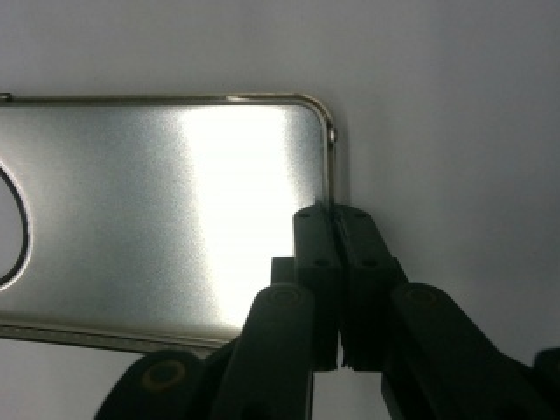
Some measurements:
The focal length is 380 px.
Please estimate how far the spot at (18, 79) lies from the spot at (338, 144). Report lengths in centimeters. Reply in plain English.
Approximately 10.6 centimeters.
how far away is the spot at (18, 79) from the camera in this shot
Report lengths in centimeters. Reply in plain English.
It's 12.7 centimeters away.
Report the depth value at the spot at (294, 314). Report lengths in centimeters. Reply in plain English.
6.5 centimeters.
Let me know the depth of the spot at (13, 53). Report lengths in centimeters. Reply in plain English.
Close to 12.6 centimeters.
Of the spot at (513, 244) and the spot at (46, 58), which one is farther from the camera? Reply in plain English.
The spot at (46, 58) is farther.
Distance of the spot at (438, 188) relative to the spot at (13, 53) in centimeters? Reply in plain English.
Just about 13.9 centimeters.
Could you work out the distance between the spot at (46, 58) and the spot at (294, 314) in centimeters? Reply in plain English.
~11.7 centimeters
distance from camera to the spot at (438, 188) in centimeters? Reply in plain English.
10.3 centimeters.
